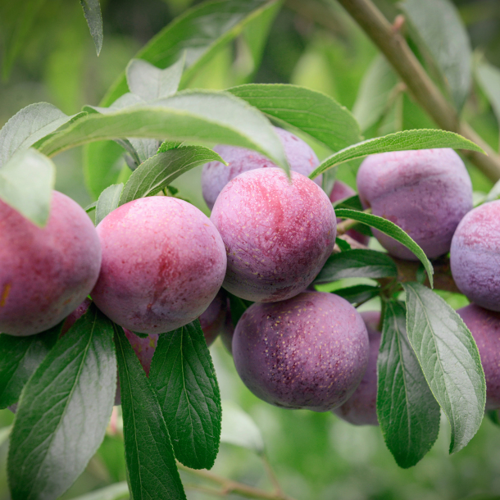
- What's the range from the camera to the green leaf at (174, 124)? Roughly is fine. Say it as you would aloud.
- seven inches
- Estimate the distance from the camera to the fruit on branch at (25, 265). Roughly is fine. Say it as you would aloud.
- seven inches
